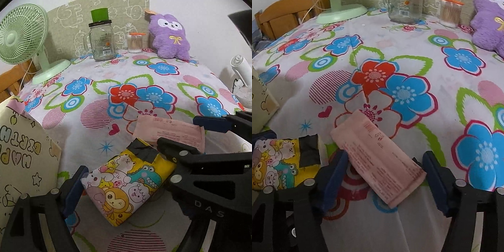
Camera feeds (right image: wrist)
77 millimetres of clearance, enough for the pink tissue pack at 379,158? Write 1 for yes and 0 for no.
1

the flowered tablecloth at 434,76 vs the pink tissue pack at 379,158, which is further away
the flowered tablecloth

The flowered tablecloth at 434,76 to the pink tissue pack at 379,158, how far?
131 millimetres

